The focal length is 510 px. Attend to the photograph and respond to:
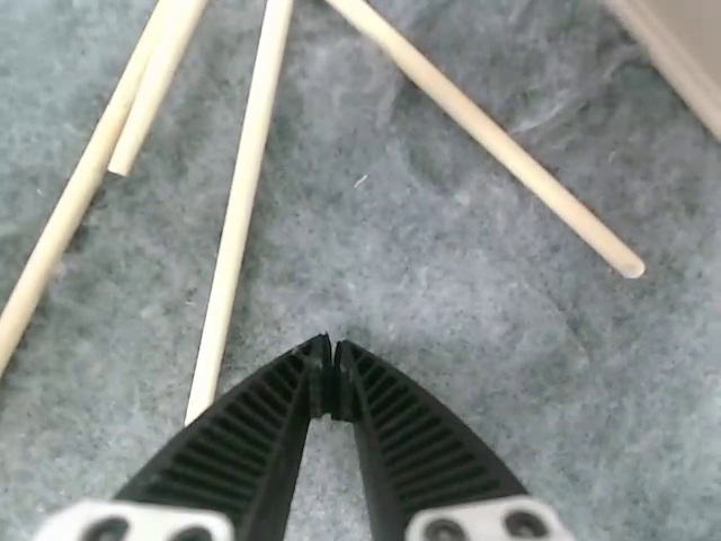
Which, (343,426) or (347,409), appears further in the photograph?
(343,426)

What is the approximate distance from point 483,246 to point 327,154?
4.6cm

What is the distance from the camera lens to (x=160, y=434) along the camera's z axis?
0.130 m

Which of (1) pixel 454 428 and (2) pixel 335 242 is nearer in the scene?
(1) pixel 454 428

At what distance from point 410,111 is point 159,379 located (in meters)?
0.092

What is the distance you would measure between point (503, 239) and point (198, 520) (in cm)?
9.2

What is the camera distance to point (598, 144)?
0.129 metres

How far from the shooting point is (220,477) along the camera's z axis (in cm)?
8.4

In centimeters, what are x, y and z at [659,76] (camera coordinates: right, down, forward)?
(7.2, -4.9, 12.8)

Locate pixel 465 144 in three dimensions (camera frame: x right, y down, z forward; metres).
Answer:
(0.023, -0.032, 0.127)

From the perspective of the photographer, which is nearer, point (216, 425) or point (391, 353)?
point (216, 425)

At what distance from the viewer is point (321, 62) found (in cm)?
12.3

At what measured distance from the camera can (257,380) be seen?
10.5cm

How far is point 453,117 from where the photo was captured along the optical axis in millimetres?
125

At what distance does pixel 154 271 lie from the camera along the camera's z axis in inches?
4.96

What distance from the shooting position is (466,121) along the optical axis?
12.5 centimetres

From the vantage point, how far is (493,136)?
12.5 cm

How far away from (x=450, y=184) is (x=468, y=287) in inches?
1.05

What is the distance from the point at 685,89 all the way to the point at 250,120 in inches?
4.20

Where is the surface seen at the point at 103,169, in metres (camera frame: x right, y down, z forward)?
(-0.064, -0.024, 0.121)

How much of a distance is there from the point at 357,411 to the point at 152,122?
84 millimetres
